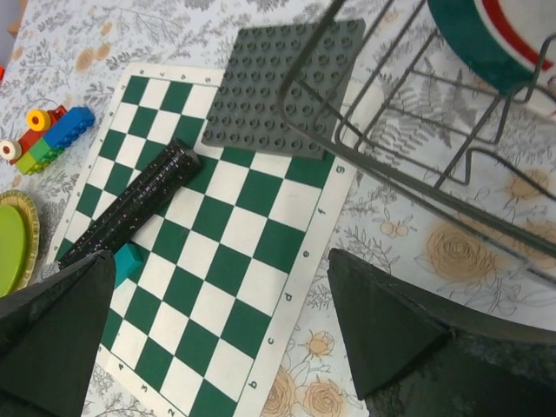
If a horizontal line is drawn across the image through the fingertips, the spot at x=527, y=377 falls below it.
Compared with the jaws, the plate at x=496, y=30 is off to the right.
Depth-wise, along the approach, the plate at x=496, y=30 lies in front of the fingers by 125mm.
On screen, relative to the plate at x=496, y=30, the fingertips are lower.
